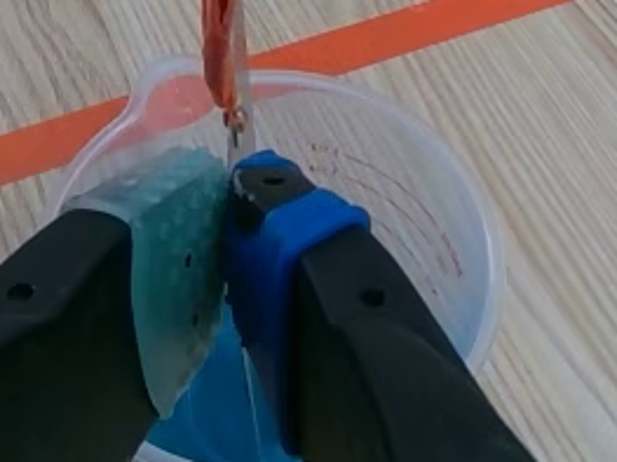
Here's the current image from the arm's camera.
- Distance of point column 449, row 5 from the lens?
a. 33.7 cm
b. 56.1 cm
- a.
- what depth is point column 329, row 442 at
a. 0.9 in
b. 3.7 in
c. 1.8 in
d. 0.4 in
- b.
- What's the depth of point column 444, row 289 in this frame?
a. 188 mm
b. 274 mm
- b.
